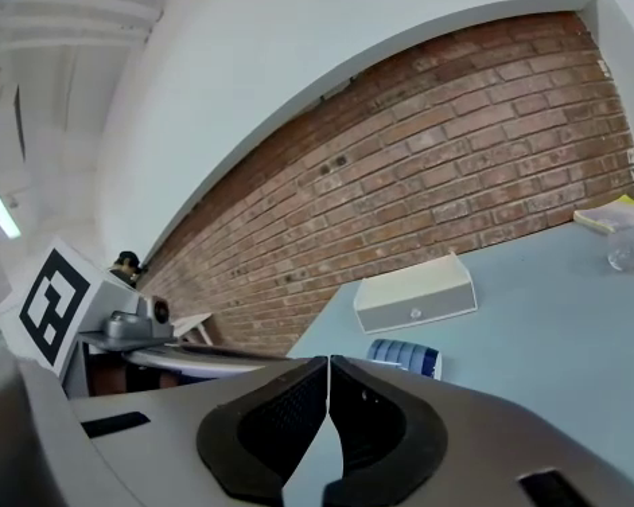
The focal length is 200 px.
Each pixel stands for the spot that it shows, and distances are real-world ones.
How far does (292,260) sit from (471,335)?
73.4cm

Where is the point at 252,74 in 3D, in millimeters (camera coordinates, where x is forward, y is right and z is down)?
(559, -229, -616)

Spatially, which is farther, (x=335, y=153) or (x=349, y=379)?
(x=335, y=153)

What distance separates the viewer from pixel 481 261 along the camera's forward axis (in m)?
0.466

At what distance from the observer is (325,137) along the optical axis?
663mm

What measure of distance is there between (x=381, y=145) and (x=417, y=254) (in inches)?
14.91

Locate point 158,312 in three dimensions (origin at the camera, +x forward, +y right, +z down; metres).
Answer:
(0.129, -0.119, 0.043)

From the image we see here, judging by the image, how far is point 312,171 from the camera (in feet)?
2.380

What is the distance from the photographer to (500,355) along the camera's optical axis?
0.685 feet

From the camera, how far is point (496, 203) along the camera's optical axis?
476 mm

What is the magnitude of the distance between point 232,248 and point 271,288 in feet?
1.030

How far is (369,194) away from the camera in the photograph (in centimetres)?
65.8

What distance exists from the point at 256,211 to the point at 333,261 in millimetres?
425

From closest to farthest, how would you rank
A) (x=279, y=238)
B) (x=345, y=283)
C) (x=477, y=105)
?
(x=477, y=105) < (x=345, y=283) < (x=279, y=238)

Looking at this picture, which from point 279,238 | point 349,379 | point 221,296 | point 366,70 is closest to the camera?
point 349,379

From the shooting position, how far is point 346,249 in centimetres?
76.2

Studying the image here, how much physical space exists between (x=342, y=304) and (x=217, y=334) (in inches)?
54.98

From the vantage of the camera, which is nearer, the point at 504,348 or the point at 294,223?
the point at 504,348

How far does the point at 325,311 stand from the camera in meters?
0.642

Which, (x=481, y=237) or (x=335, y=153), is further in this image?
(x=335, y=153)

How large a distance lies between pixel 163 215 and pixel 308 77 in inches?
45.84

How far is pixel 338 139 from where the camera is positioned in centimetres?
64.4

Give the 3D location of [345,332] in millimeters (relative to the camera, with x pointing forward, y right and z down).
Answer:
(473, 68, 194)
